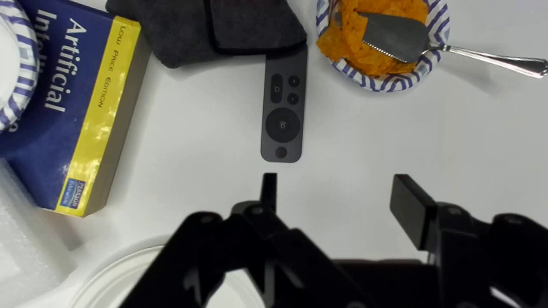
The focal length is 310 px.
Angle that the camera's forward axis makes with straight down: 8°
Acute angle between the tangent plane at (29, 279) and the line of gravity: 77°
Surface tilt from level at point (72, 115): 1°
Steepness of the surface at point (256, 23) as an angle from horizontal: 31°
